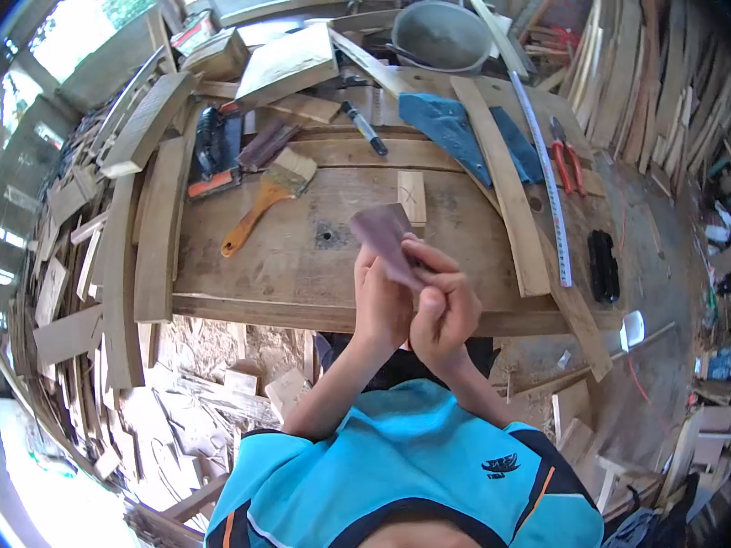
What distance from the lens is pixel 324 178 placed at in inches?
15.23

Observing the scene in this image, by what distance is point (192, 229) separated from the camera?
1.262ft

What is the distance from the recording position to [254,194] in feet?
1.271

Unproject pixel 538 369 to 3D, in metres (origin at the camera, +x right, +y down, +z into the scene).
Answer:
(0.794, 0.433, 1.059)

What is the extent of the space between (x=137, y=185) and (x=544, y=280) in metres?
0.685

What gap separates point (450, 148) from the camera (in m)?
0.373

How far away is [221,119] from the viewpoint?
0.422m

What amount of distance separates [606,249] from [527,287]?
184 mm

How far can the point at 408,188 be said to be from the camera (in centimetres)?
36.3

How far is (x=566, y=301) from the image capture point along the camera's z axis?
1.007ft

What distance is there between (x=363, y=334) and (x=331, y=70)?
1.340 feet

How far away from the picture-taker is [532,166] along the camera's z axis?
1.213 feet

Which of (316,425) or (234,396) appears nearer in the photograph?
(316,425)

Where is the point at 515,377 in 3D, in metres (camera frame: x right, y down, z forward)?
(0.670, 0.455, 1.064)

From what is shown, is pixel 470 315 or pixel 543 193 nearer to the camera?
pixel 470 315

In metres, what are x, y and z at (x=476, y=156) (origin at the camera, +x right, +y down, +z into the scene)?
(0.162, -0.172, 0.364)

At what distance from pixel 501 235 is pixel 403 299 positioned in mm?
209

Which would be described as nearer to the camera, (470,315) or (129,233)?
(470,315)

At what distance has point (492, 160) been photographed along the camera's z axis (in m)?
0.353

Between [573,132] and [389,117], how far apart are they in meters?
0.373

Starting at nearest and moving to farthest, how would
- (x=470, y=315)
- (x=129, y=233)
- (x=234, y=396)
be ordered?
(x=470, y=315)
(x=129, y=233)
(x=234, y=396)

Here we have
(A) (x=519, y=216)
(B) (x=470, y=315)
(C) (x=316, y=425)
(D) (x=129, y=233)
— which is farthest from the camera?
(D) (x=129, y=233)

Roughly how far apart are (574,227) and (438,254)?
0.310 metres
